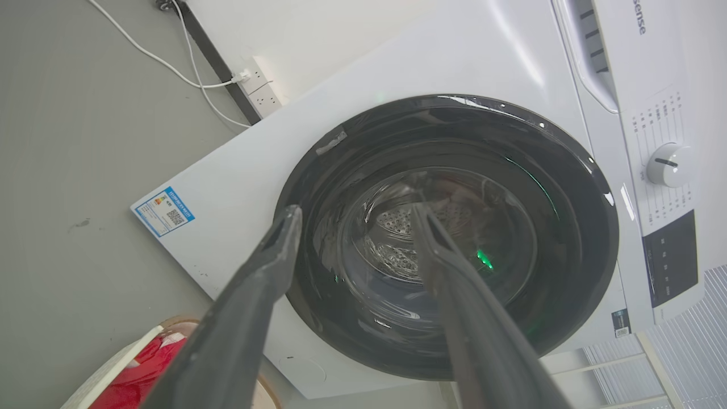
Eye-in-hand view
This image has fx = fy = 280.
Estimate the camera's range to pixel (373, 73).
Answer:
35.5cm
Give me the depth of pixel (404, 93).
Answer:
35.5cm
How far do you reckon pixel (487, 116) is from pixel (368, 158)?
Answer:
15.4cm
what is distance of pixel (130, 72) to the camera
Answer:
65.3cm
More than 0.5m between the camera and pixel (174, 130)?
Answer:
yes
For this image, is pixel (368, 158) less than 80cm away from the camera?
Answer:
yes
